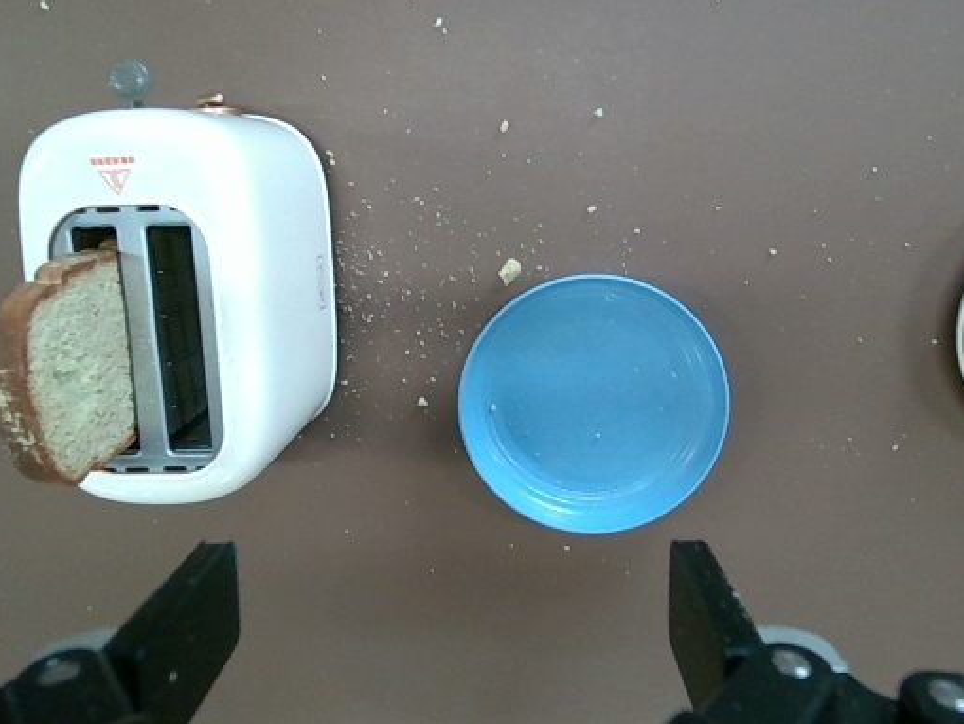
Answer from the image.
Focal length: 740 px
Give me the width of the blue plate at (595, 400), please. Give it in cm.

19.8 cm

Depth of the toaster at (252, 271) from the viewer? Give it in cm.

39.7 cm

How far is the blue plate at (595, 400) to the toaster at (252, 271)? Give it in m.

0.276 m

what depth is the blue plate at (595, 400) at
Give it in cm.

55.5 cm

